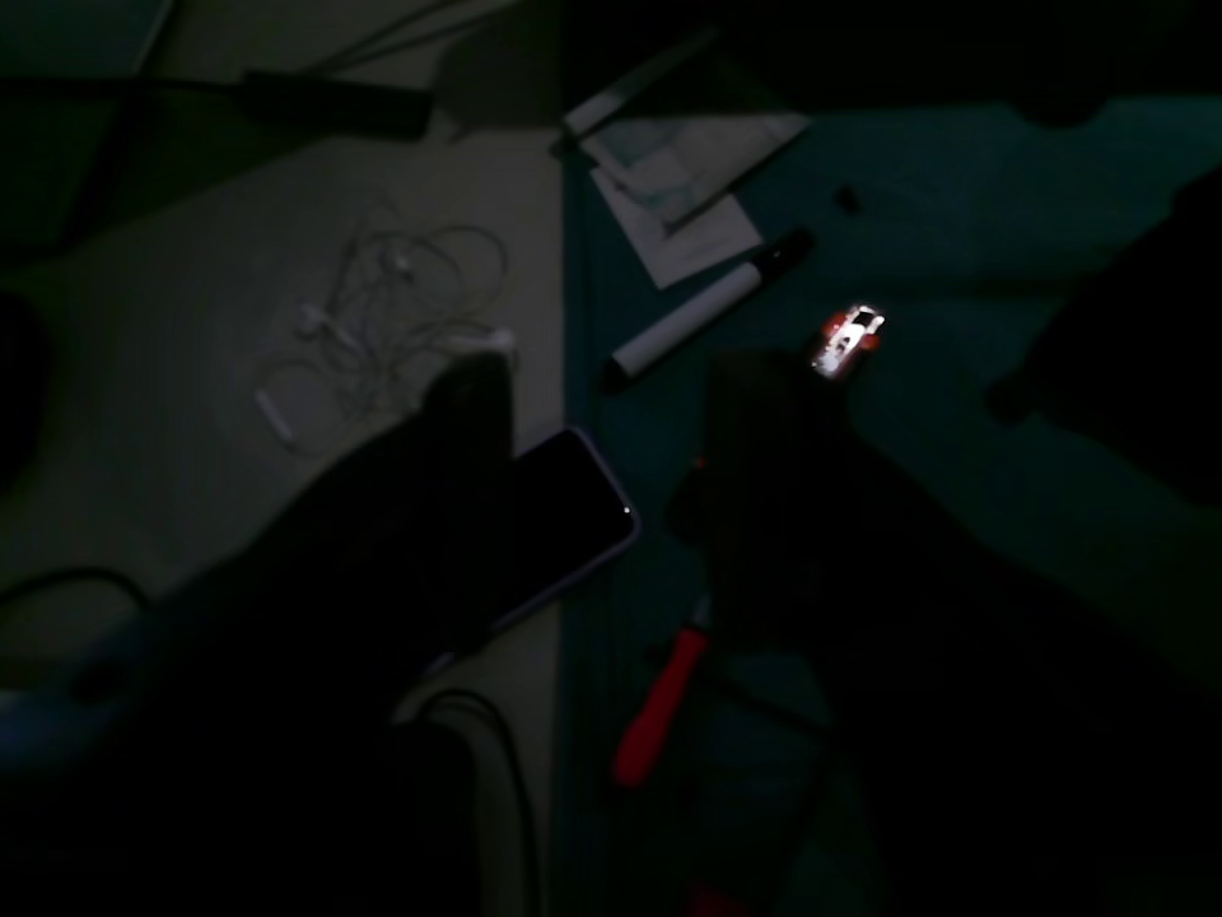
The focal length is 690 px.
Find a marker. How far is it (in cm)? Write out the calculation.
Location: (733, 288)
Opposite edges: (606, 377), (810, 234)
Size in pixels = sqrt((810 - 606)^2 + (377 - 234)^2) = 249 px
True size: about 14.5 cm
Distance from the camera = focal length * true size / size in pixels = 690 * 14.5 / 249 = 40.2 cm
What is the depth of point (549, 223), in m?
0.411
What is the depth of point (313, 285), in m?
0.402
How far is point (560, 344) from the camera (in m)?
0.390
